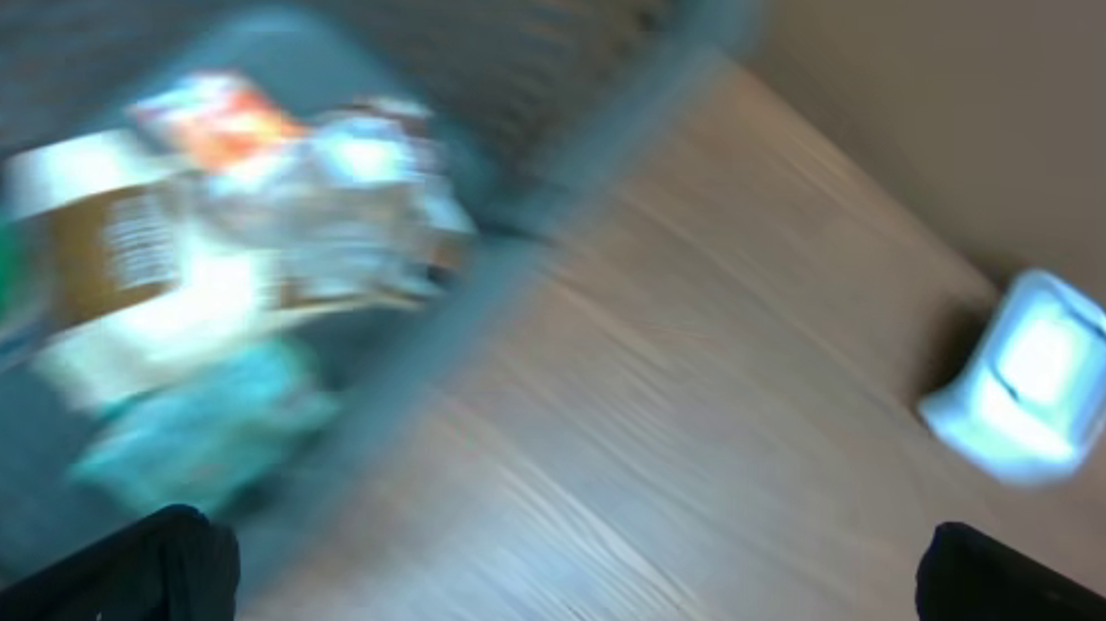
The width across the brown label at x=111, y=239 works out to 6.6 cm.
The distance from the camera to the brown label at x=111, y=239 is 38.8 cm.
